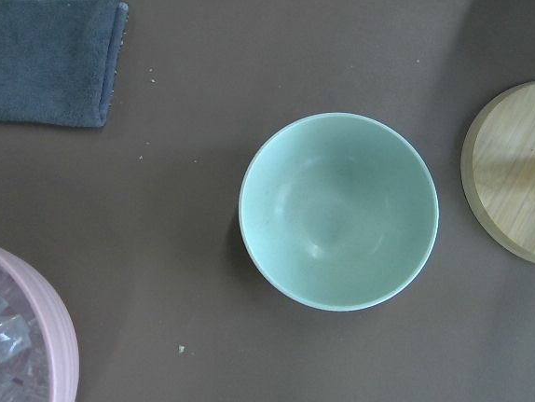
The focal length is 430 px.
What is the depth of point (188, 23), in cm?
38.2
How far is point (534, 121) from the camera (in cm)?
34.1
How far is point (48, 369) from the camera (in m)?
0.242
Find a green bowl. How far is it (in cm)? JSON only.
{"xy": [338, 213], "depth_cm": 33.9}
